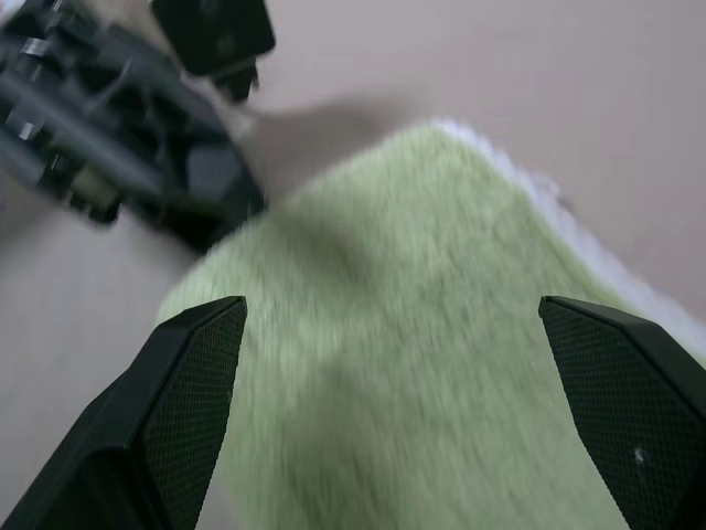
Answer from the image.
Point to the cloth, then give the depth in inches. If it isn't there, say unknown.
Answer: (x=419, y=331), 5.0 in
Which of these two is further from the camera: pixel (x=278, y=119), pixel (x=405, y=496)?
Answer: pixel (x=278, y=119)
